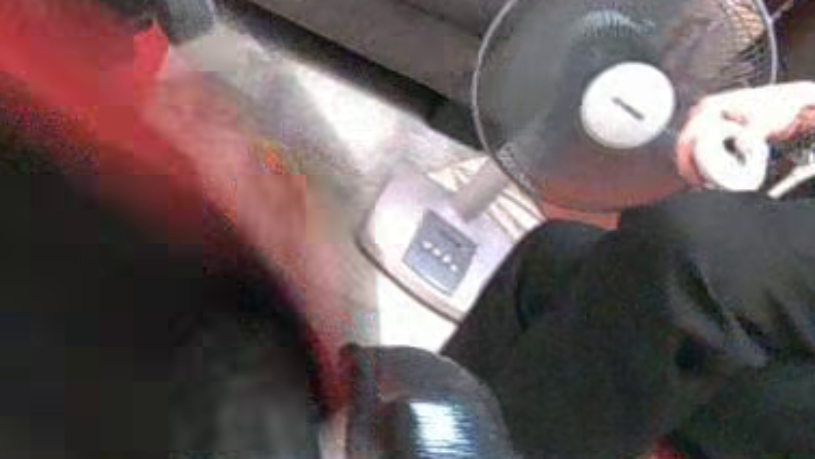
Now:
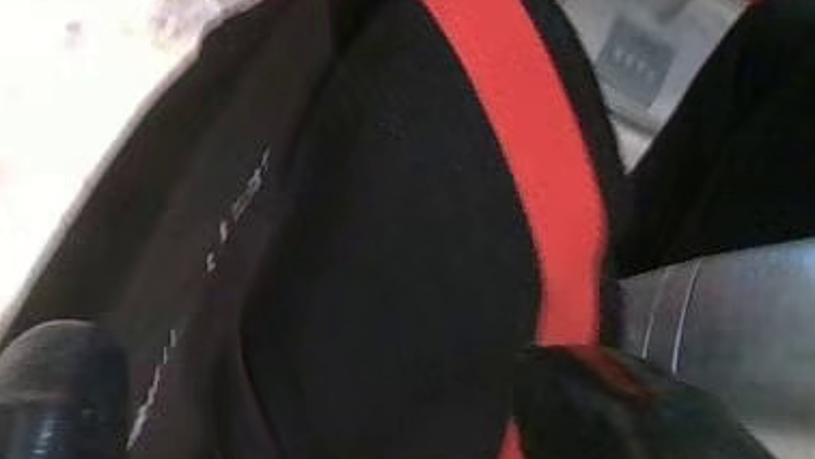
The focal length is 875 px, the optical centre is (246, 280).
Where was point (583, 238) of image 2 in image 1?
moved
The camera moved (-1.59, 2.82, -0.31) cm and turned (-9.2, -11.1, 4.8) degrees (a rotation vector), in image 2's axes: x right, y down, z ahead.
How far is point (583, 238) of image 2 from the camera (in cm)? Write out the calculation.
Same point in image 1: it moved, so can't triangulate
Estimated depth ≈ 15.6 cm
